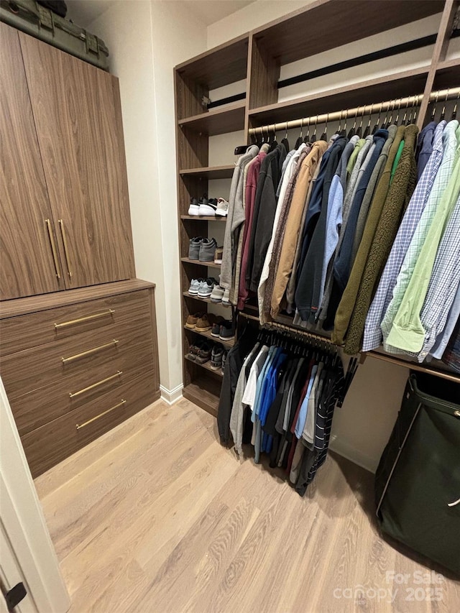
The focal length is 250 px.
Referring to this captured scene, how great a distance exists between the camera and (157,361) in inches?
76.9

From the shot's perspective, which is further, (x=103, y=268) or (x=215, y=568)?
(x=103, y=268)

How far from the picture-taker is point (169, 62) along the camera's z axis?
1.43 m

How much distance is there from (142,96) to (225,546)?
2406 mm

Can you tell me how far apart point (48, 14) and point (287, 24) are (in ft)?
3.82

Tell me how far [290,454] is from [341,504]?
356 mm

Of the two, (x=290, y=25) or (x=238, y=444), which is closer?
(x=290, y=25)

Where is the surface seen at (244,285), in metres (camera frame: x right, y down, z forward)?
(0.07, -0.10, 1.23)

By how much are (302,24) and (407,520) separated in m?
2.17

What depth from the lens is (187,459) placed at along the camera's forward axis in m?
1.55

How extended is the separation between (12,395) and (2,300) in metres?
0.49

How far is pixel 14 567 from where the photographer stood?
0.76 meters

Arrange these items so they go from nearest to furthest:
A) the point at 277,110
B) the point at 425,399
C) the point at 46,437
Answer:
1. the point at 425,399
2. the point at 277,110
3. the point at 46,437

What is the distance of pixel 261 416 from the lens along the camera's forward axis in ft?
4.46

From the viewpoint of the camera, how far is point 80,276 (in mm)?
1569

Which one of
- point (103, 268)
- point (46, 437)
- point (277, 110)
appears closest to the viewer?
point (277, 110)

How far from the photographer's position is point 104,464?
59.2 inches

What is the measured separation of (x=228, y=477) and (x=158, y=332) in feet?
3.46

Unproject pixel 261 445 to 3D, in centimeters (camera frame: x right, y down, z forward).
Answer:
(19, 83, 150)

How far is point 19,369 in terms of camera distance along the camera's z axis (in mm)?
1232

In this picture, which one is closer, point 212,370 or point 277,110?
point 277,110

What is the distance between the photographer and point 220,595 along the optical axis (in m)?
1.00

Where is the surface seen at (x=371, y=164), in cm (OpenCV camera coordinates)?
(49, -49, 86)
